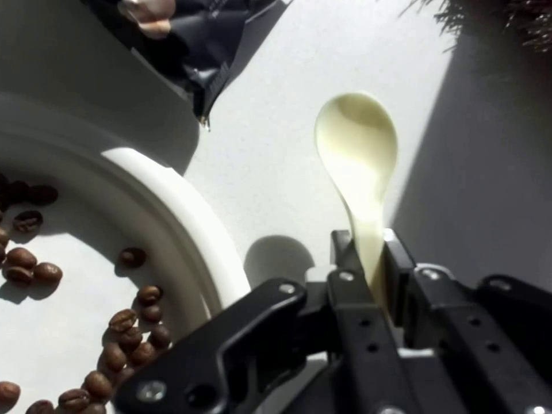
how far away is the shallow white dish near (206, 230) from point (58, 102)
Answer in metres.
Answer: I get 0.09 m.
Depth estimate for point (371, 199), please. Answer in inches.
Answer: That's 6 in.
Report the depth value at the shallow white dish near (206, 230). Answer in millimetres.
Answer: 172 mm or so.
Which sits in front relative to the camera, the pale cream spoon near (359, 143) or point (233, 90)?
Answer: Pretty sure it's the pale cream spoon near (359, 143).
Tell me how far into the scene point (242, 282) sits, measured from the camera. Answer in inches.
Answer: 7 in or so.
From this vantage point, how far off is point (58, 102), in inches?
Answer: Somewhere near 7 in.
